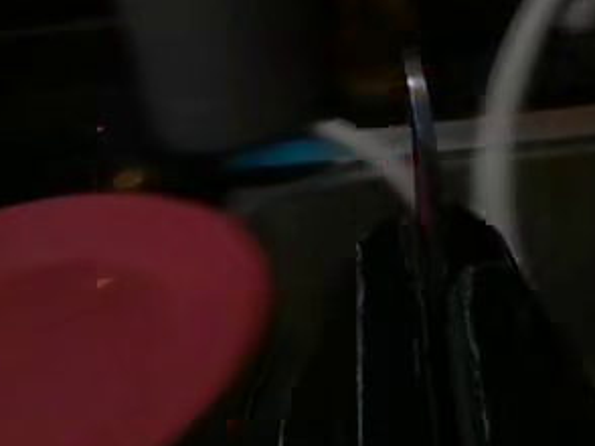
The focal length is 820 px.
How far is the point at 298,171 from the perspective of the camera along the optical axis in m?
0.50

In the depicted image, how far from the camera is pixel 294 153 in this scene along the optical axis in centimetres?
50.7

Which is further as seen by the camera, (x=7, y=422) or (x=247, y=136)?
(x=247, y=136)

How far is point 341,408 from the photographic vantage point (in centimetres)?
7.6

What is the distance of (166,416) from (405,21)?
0.32 m

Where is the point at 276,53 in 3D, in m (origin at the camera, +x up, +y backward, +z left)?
(0.099, -0.470, 0.013)

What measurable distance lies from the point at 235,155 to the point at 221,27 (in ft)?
0.27

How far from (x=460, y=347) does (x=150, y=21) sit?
1.372 feet

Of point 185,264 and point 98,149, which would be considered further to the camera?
point 98,149

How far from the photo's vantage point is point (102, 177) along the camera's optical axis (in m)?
0.49

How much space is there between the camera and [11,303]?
369mm

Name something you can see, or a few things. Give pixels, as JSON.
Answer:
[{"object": "thin metal utensil", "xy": [415, 130]}]

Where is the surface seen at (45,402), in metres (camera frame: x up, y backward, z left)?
(-0.062, -0.307, 0.089)

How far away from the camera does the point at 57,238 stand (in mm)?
399

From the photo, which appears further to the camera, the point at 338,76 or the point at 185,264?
the point at 338,76

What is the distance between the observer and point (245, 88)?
1.552 ft

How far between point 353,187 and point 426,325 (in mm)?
416

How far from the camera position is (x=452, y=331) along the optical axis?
80mm
